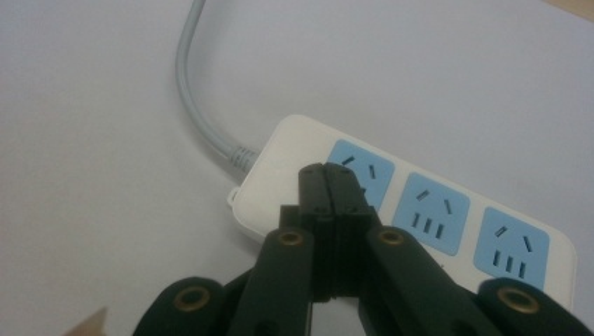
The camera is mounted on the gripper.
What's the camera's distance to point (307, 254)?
About 2.6 inches.
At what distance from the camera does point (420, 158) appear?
About 7.8 inches.
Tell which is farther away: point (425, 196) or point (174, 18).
Point (174, 18).
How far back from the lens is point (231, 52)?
About 8.6 inches.
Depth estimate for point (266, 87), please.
About 8.2 inches.
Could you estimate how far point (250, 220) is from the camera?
About 5.7 inches.
